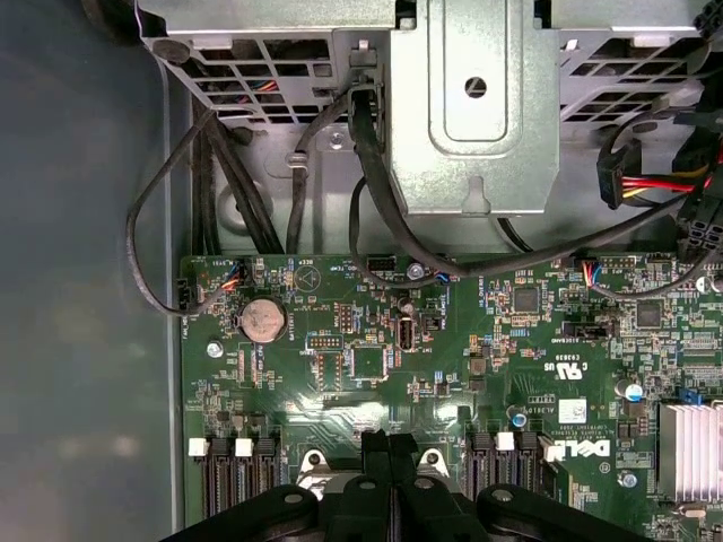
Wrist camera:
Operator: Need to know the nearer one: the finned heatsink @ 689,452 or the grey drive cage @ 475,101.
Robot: Of the finned heatsink @ 689,452 and the grey drive cage @ 475,101, nearest the camera position is the grey drive cage.
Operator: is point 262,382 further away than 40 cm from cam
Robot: no
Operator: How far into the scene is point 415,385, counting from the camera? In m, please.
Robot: Along the camera's viewing axis, point 415,385 is 0.210 m out.
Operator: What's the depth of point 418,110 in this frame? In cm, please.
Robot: Point 418,110 has a depth from the camera of 12.6 cm.
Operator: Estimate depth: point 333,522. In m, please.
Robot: Point 333,522 appears at a camera distance of 0.088 m.
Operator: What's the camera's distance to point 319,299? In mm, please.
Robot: Measured from the camera, point 319,299 is 210 mm away.
